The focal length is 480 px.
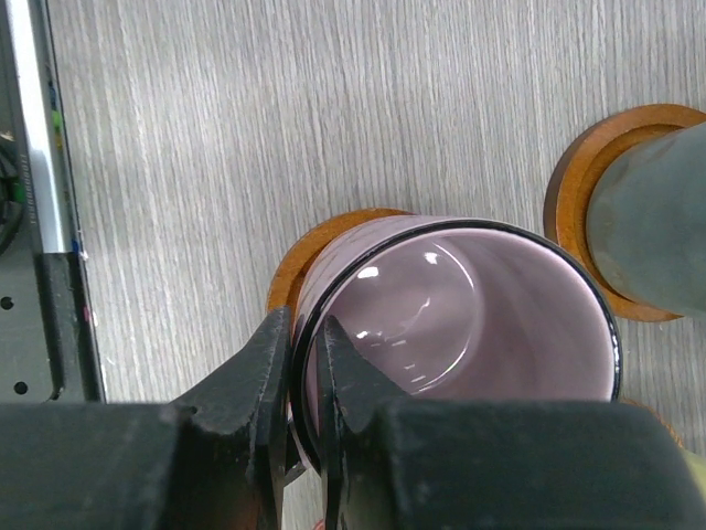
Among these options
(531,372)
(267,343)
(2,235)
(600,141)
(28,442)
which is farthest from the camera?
(600,141)

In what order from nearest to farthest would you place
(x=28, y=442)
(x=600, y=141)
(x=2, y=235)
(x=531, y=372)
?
(x=28, y=442) → (x=531, y=372) → (x=2, y=235) → (x=600, y=141)

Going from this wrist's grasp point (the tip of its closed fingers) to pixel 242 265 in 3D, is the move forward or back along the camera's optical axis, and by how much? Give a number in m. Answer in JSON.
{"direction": "forward", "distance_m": 0.081}

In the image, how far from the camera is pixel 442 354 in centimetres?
18.6

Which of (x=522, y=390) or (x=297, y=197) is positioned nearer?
(x=522, y=390)

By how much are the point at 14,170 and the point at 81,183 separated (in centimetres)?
2.7

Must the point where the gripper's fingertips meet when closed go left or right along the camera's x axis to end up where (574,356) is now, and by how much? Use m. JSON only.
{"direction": "right", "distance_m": 0.080}

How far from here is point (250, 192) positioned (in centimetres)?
22.8

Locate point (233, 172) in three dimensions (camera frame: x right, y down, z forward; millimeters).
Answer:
(-58, -44, 226)

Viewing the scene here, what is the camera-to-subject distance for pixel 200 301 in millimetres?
227

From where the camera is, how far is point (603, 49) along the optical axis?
253mm

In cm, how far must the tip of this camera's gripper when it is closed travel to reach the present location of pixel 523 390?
7.6

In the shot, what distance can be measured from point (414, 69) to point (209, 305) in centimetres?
15.3

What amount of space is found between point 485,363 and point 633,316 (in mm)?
124

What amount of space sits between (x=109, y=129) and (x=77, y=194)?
3.4cm

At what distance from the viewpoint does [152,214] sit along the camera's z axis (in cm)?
22.1

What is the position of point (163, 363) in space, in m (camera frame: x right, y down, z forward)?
(-0.093, 0.048, 0.226)

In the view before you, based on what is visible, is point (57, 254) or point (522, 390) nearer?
point (522, 390)

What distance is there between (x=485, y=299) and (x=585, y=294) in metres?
0.046

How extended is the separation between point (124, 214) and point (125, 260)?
0.85 inches

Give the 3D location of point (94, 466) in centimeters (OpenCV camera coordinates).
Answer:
(-1.7, 1.3, 3.0)

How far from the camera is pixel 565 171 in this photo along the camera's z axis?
245 millimetres

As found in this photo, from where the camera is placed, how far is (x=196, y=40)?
21.9 cm

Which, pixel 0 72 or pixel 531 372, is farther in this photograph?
pixel 0 72

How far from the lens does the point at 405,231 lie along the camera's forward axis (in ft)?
0.398

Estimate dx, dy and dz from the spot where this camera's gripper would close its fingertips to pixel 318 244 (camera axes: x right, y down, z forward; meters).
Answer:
(0.000, -0.027, 0.075)

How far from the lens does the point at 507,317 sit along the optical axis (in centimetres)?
16.7
